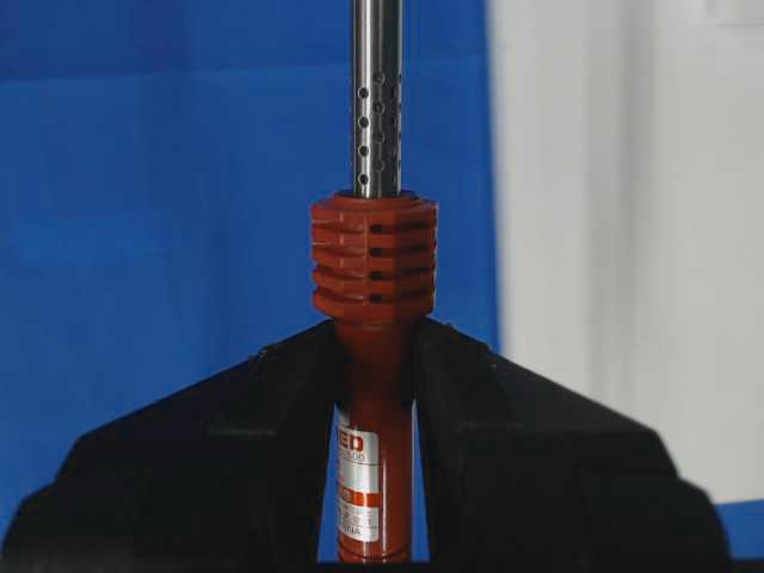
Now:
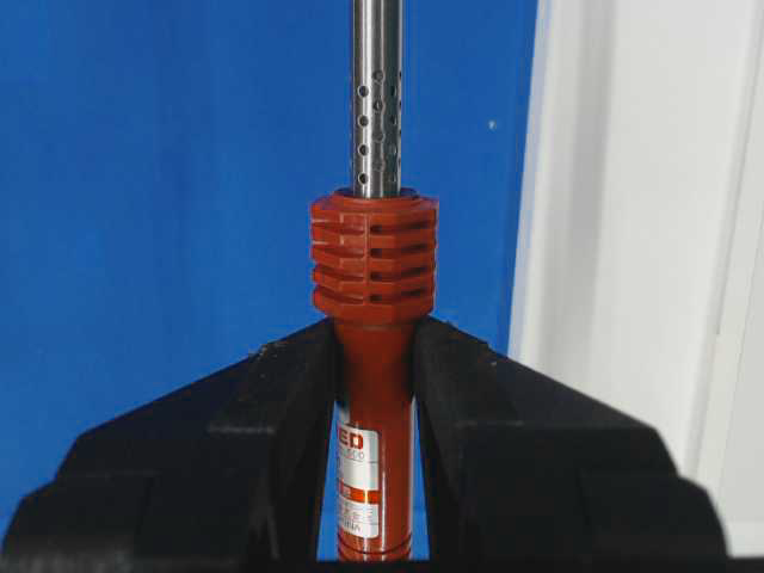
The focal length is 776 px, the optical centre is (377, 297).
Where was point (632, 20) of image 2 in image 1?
out of view
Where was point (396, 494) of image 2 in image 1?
moved
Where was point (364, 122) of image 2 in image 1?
moved
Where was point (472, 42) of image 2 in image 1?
out of view
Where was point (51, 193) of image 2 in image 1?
out of view
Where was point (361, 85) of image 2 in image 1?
moved
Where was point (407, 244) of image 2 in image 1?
moved
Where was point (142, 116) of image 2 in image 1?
out of view
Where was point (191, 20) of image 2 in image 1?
out of view
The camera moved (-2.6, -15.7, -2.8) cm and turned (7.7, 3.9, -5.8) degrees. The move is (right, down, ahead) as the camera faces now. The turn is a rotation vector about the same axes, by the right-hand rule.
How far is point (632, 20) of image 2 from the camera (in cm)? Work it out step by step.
Same point in image 1: out of view, so can't triangulate
Depth ≈ 28.4 cm
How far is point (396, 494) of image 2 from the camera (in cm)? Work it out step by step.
Same point in image 1: it moved, so can't triangulate
Depth ≈ 15.7 cm
